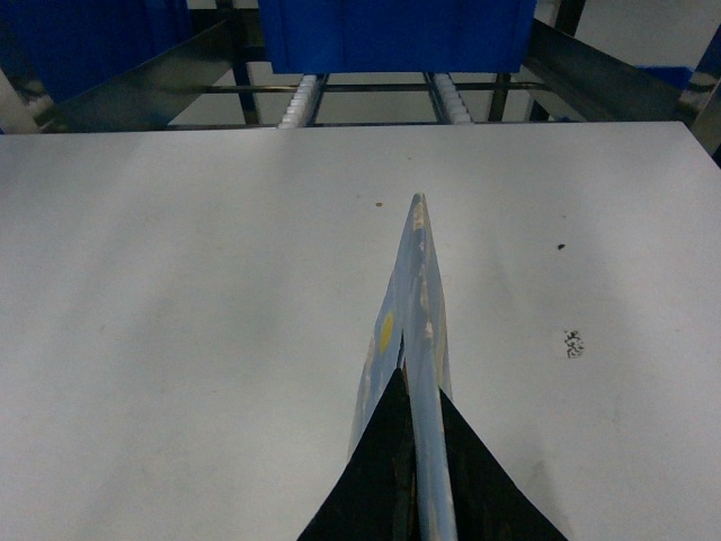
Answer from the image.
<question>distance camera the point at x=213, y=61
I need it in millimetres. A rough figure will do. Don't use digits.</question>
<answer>nine hundred six millimetres</answer>
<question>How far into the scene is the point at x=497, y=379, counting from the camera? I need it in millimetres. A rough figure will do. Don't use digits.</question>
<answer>two hundred fifty-four millimetres</answer>
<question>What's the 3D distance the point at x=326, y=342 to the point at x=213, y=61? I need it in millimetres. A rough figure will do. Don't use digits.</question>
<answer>eight hundred forty-five millimetres</answer>
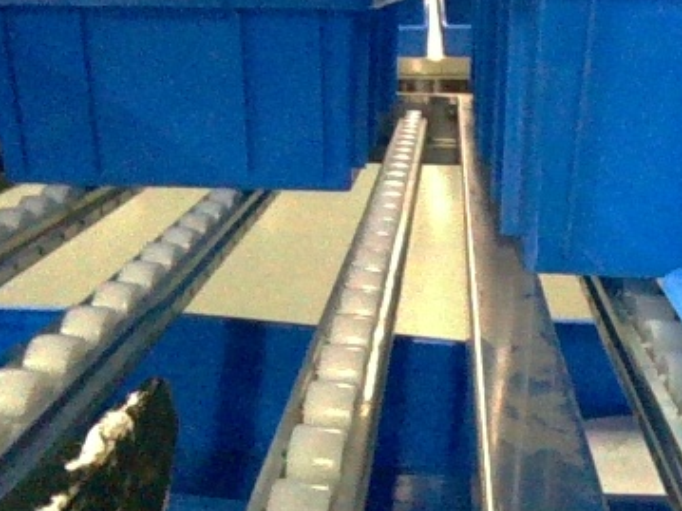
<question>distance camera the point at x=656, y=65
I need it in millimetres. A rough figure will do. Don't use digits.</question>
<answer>three hundred sixty-six millimetres</answer>
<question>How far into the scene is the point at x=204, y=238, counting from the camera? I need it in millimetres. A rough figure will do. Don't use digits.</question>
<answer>six hundred three millimetres</answer>
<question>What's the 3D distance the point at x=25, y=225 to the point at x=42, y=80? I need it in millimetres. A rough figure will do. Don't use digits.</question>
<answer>one hundred twenty-seven millimetres</answer>
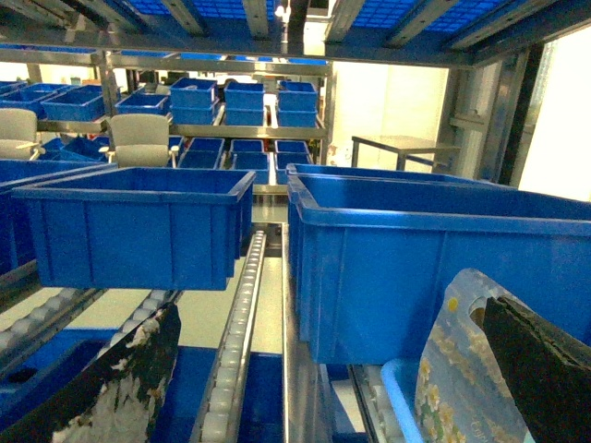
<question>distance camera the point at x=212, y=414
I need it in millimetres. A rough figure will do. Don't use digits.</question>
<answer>three hundred sixty-one millimetres</answer>
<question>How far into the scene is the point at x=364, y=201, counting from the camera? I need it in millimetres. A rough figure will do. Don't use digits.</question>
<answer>seven hundred eleven millimetres</answer>
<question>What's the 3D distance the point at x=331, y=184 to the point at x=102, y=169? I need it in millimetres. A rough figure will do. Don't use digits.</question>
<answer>six hundred nine millimetres</answer>
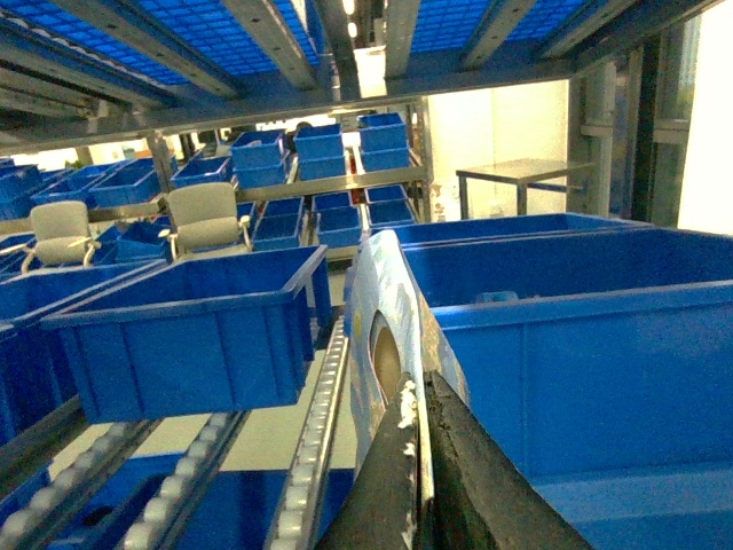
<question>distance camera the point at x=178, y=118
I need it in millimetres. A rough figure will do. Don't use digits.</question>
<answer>nine hundred nineteen millimetres</answer>
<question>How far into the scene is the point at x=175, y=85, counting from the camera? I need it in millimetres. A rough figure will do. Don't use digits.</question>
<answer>eight hundred seventy-nine millimetres</answer>
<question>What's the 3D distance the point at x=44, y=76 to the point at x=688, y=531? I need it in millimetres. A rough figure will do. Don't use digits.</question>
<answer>one thousand eighteen millimetres</answer>
